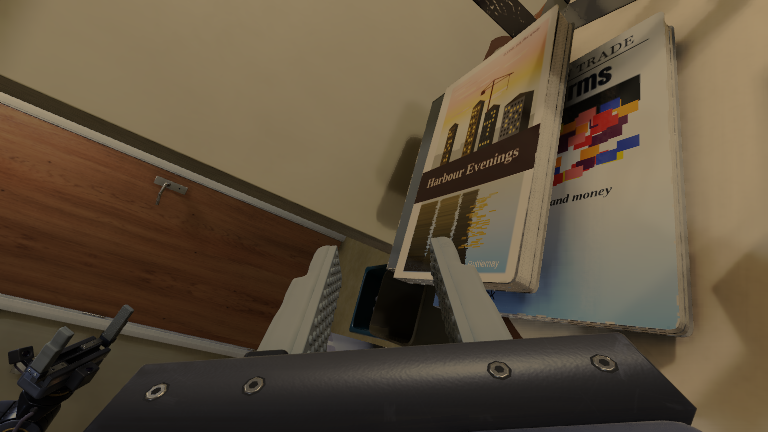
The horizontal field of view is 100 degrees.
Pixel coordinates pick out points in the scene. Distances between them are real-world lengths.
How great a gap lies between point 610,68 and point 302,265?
1.923 meters

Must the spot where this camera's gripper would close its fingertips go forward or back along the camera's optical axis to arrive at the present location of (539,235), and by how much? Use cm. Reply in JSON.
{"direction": "forward", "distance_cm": 7.2}

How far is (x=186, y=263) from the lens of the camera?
174.1 cm

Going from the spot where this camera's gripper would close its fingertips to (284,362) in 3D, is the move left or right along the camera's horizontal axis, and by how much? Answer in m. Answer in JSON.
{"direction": "left", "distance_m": 0.023}

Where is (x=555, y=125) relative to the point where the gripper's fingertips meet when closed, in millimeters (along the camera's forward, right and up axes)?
(101, 140, 96)

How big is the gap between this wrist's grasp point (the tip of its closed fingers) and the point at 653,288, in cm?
16.2

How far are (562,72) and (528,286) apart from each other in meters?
0.190

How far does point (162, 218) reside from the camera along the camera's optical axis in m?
1.685

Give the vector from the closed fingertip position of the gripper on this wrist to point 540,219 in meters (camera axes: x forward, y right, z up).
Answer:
(0.075, 0.115, 0.019)

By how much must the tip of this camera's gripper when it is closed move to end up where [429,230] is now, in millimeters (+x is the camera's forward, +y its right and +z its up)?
(163, 45, 7)

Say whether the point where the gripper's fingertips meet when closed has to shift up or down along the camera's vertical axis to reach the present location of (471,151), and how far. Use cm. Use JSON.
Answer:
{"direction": "up", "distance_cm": 8.5}

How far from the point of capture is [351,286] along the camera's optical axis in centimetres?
173.9

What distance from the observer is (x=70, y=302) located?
5.053 feet

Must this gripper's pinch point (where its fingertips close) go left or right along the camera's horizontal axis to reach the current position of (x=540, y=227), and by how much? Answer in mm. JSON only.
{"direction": "right", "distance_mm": 114}

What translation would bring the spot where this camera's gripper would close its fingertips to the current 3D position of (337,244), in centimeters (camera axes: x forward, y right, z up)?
(194.3, -30.5, -16.5)

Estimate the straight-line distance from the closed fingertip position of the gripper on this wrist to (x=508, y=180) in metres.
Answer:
0.145

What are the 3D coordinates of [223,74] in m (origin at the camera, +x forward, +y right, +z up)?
(0.456, -0.227, 0.200)

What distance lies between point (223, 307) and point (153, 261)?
1.416 ft

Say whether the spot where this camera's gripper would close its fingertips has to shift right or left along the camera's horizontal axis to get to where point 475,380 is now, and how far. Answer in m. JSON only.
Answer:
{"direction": "right", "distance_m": 0.017}

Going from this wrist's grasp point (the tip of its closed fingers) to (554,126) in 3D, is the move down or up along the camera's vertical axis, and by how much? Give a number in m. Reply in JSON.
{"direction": "up", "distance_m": 0.095}
